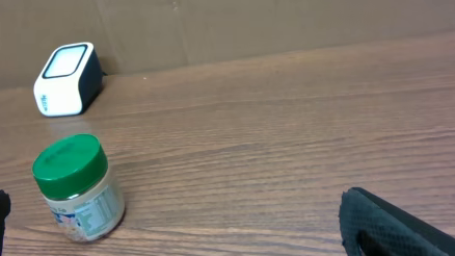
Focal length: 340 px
**Question:** I need the approach-axis distance from the fingertips to the jar @ <73, 173>. Report lengths in inches. Just the number.
**Answer:** 6.2

**Question:** My fingers vs the jar @ <73, 173>: how far apart, left to right, in inches?
**Answer:** left by 3.7

